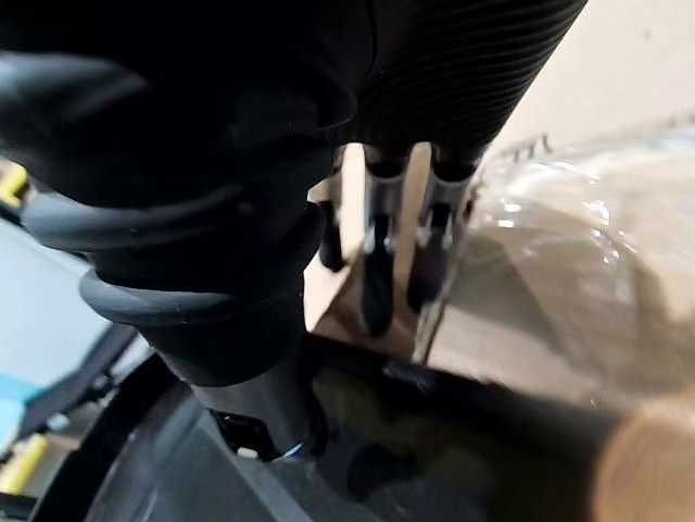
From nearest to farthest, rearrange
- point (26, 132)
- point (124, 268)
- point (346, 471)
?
point (26, 132) < point (124, 268) < point (346, 471)

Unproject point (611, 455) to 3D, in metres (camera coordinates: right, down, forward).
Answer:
(0.114, 0.075, 0.134)

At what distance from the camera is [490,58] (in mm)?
66

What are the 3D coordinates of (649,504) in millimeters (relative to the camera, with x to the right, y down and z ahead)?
(140, 103, 141)

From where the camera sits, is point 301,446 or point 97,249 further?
point 301,446

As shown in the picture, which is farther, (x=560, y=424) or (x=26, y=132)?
(x=560, y=424)

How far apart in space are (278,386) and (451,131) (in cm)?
10.4

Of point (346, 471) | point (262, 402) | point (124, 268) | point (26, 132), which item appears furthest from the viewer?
point (346, 471)

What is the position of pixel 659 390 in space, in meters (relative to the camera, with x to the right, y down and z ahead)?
(0.174, 0.063, 0.173)

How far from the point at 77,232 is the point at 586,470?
6.23 inches

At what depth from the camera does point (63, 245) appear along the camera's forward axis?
0.066m

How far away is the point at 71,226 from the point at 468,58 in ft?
0.270

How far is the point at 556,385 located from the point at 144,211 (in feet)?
0.764

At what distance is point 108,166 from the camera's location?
0.042m

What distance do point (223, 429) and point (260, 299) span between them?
5.5cm

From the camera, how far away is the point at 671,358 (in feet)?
0.589

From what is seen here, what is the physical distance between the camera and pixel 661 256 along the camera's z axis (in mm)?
208

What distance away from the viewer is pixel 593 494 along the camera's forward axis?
119mm

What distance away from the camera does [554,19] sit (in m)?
0.070

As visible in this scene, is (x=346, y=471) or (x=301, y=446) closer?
(x=301, y=446)

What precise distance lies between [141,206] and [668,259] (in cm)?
28.7

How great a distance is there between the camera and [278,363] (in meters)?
0.085

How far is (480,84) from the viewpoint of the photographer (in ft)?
0.249
